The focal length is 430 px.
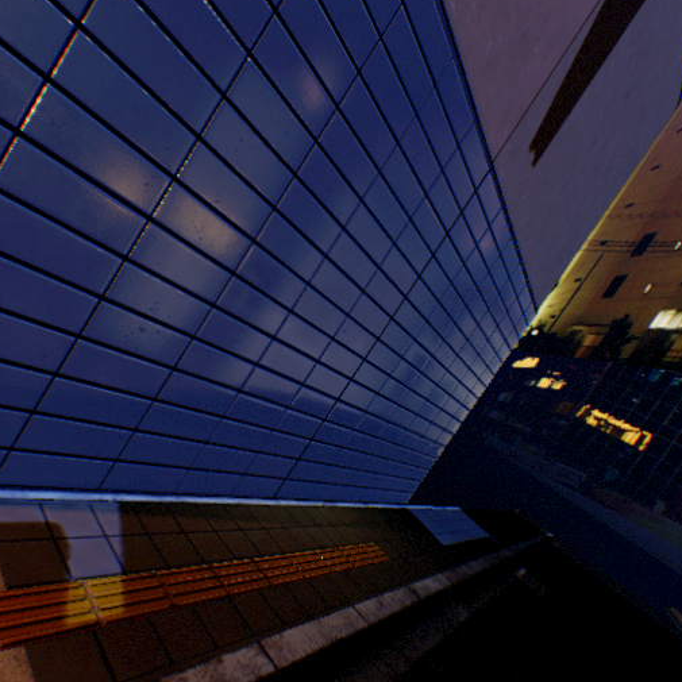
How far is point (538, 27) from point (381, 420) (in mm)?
4583

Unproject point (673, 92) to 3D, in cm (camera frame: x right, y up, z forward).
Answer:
(570, 424, 800)

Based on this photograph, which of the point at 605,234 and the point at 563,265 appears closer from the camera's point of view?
the point at 563,265

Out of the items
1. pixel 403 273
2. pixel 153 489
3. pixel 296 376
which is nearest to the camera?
pixel 153 489

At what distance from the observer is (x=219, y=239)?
9.74 ft

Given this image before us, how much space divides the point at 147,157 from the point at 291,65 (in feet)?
3.58

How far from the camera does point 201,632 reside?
100 inches

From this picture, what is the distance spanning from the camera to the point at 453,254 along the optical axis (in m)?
5.25

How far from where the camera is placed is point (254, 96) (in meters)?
2.72

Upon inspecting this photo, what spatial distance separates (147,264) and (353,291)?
6.67ft

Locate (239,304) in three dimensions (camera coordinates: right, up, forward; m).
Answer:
(-0.79, 0.27, 3.33)

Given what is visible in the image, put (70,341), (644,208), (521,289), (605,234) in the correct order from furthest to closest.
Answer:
(605,234) > (644,208) > (521,289) > (70,341)

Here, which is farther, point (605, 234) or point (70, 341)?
point (605, 234)

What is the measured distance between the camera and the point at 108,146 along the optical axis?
2.28 m

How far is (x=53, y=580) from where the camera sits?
2.26 meters

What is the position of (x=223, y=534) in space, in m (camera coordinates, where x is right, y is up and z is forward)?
(-1.05, -1.72, 3.68)

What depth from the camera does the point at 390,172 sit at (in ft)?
12.7

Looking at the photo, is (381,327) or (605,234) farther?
(605,234)

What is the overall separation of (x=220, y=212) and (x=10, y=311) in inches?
53.1

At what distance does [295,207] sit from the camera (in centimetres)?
331

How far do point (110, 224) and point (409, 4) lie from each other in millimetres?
2602

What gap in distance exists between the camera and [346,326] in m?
4.42

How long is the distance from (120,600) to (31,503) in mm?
909
